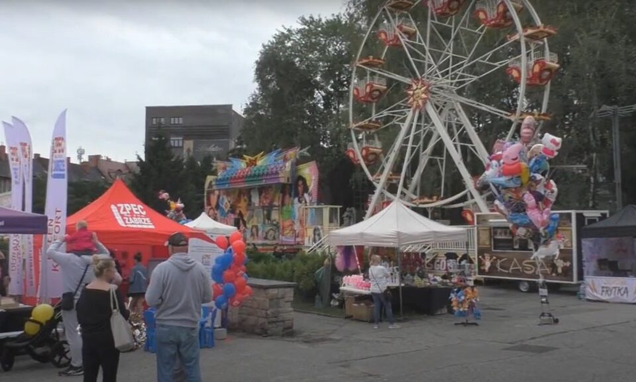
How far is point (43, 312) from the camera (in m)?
9.58
